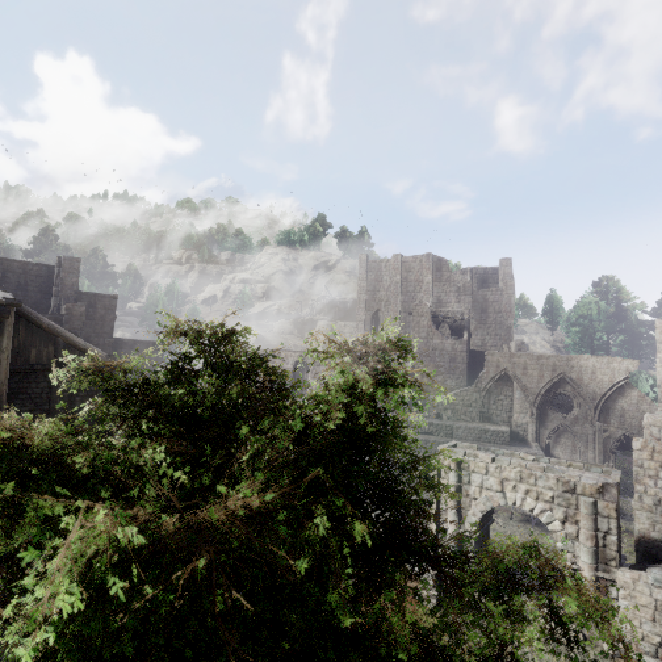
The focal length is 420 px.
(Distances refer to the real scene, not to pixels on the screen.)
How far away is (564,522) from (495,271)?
176 feet

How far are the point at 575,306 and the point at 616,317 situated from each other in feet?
20.2

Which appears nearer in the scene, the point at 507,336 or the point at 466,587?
the point at 466,587

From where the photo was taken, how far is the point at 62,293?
3233cm

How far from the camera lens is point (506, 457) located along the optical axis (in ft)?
59.4

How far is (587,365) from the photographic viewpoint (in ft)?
107

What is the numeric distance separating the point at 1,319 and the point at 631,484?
142 ft

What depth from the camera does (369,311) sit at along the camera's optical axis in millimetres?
60635

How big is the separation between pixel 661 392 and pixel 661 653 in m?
21.3

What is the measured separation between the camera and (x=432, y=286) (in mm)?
57734

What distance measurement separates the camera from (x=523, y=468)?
16381 mm

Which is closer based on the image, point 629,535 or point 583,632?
point 583,632

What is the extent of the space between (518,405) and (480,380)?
11.0ft

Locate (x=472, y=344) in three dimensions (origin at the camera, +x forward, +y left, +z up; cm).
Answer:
(5562, -1822, -154)

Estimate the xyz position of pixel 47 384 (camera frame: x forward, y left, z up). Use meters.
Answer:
(18.64, 12.84, -2.35)

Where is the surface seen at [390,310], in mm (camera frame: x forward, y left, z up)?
(59201, -8321, 3085)

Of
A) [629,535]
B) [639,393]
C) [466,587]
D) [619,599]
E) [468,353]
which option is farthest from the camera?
[468,353]

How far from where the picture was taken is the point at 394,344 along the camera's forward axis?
6.31 meters

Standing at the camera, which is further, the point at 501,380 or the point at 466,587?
the point at 501,380

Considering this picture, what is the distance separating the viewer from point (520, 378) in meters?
34.8

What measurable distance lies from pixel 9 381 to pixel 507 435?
1214 inches

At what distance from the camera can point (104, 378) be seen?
7285 mm

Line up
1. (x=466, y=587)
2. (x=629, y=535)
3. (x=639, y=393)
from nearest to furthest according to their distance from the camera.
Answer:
(x=466, y=587)
(x=629, y=535)
(x=639, y=393)
